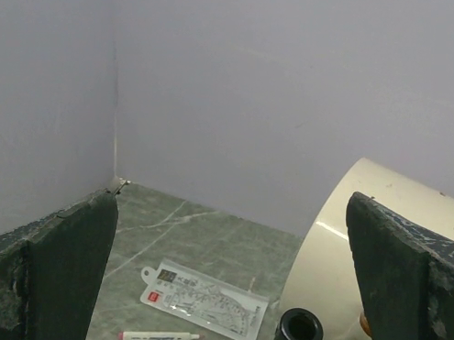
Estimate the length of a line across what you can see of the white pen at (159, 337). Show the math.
Physical size ≈ 10.9 cm
Edge pixels: (118, 336), (201, 338)
Apparent size = √((201 − 118)² + (338 − 336)²) = 83 px
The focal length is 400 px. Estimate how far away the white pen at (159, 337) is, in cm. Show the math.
Depth = focal length × physical size / apparent size = 400 × 10.9 / 83 = 52.5 cm
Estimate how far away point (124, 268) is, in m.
0.608
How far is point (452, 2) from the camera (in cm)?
48.7
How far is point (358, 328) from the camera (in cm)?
42.4
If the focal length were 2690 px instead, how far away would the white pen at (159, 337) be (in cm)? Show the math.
Depth = focal length × physical size / apparent size = 2690 × 10.9 / 83 = 353.3 cm
